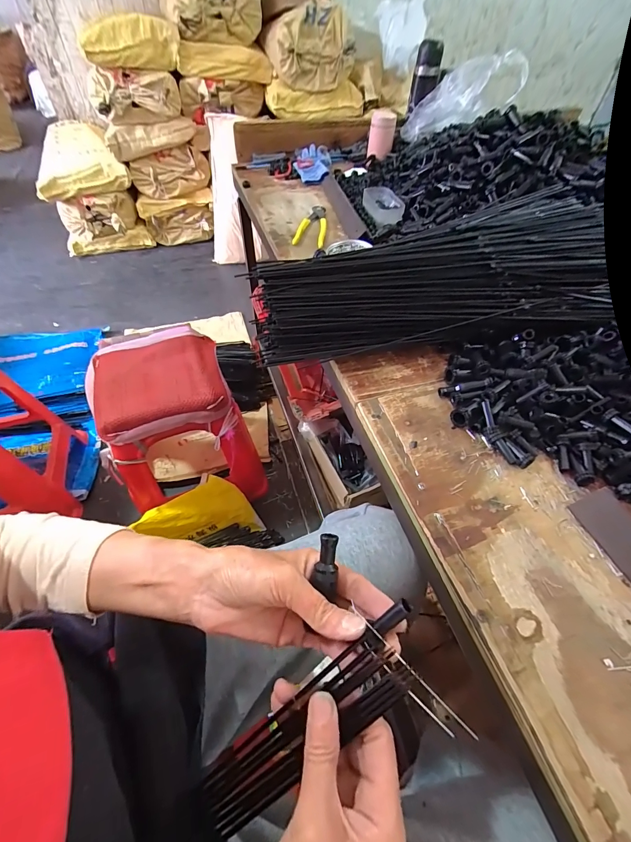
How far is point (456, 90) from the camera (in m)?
0.822
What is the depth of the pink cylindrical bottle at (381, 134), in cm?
94.7
